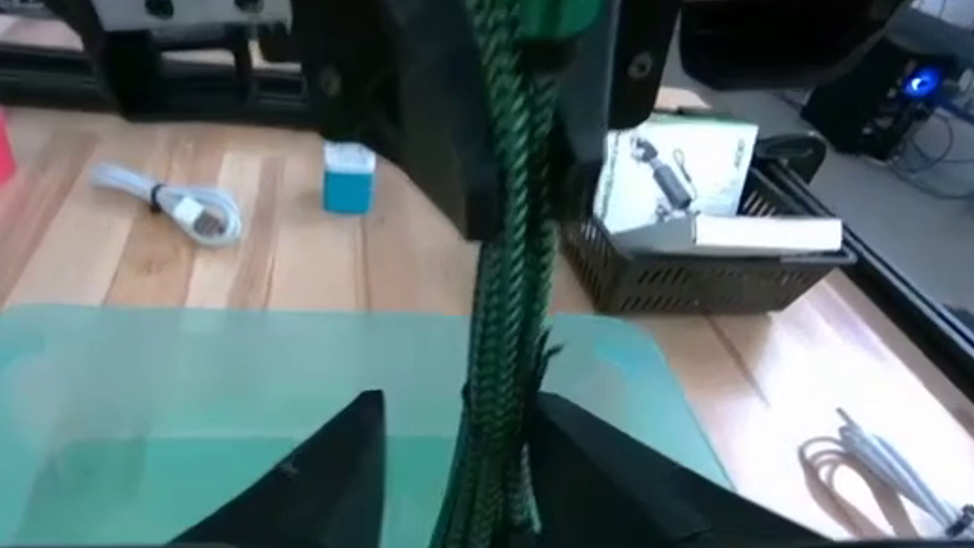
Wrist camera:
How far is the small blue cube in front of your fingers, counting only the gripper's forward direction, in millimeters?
305 mm.
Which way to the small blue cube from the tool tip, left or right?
Left.
